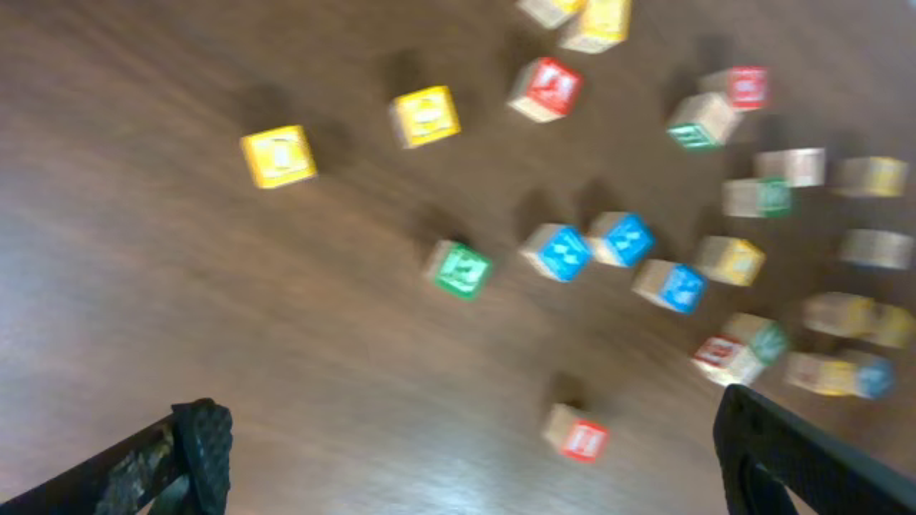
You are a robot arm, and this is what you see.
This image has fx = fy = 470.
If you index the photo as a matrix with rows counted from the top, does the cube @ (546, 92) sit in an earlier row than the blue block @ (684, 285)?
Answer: yes
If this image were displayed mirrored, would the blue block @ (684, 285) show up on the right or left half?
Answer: left
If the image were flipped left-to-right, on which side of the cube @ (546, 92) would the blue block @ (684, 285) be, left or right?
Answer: left
